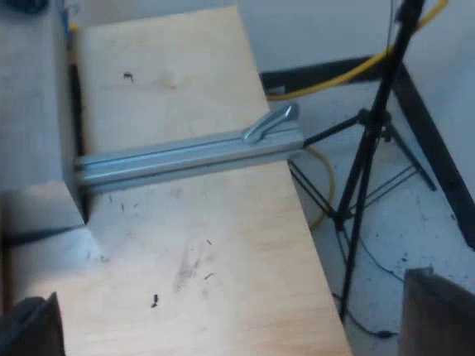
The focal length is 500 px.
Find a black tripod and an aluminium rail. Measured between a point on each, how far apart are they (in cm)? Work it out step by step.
Black tripod: pixel (367, 157), depth ≈ 103.4 cm
Aluminium rail: pixel (184, 157), depth ≈ 52.8 cm
Difference across the image ≈ 34.4 cm
Depth difference = 103.4 − 52.8 = 50.6 cm
Straight-line distance = √(difference across the image² + depth difference²) = √(34.4² + 50.6²) = 61.2 cm
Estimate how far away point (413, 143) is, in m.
1.539
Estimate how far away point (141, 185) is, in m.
0.536
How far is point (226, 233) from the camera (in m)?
0.505
